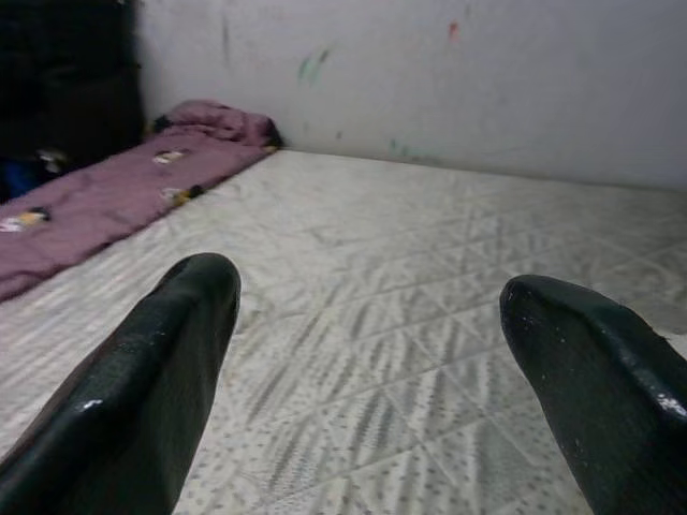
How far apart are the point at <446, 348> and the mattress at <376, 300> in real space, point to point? 6.0 inches
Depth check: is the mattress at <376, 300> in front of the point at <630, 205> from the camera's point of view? Yes
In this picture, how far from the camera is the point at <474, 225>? 39.7 inches
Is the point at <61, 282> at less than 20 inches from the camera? No
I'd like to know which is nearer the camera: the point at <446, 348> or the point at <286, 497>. The point at <286, 497>
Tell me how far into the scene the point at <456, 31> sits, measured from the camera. 46.5 inches
